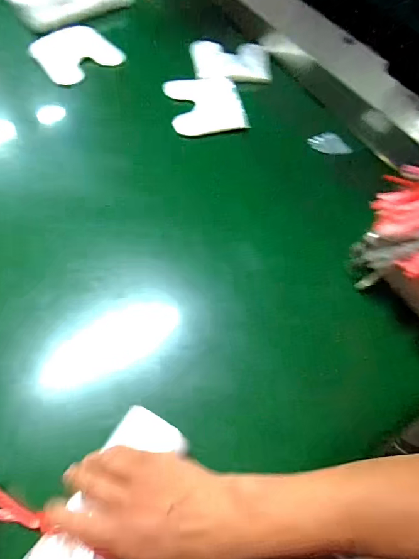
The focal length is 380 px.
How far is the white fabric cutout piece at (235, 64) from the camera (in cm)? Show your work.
Edge pixels: (190, 57), (270, 63)
Real size ≈ 13.6 cm
Apparent size = √((270 - 190)² + (63 - 57)²) = 80 px
Depth = focal length · real size / apparent size = 380 · 13.6 / 80 = 64.6 cm
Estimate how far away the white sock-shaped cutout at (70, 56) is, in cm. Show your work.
Edge pixels: (28, 48), (125, 59)
Real size ≈ 16.3 cm
Apparent size = √((125 - 28)² + (59 - 48)²) = 98 px
Depth = focal length · real size / apparent size = 380 · 16.3 / 98 = 63.2 cm
